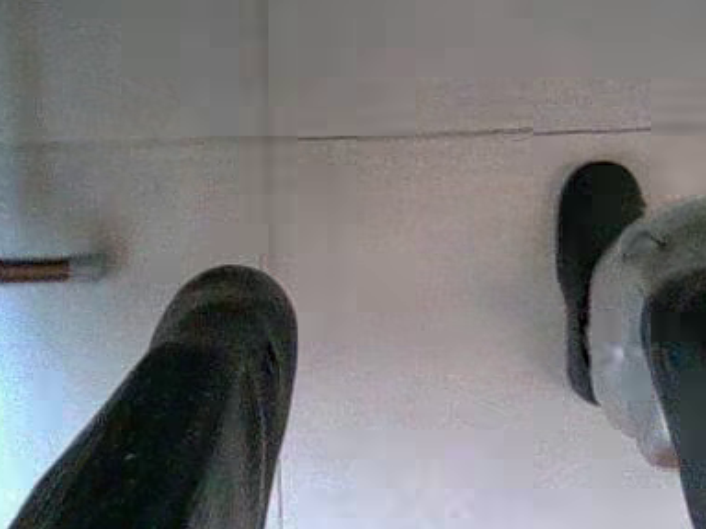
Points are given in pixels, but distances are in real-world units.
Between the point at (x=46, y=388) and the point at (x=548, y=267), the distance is 45.2 centimetres.
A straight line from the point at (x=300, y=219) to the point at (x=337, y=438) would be 19.0 centimetres long.
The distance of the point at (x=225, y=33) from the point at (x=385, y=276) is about 23.9 centimetres.
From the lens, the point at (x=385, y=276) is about 62.4 centimetres away.
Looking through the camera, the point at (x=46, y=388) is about 68.6 centimetres away.
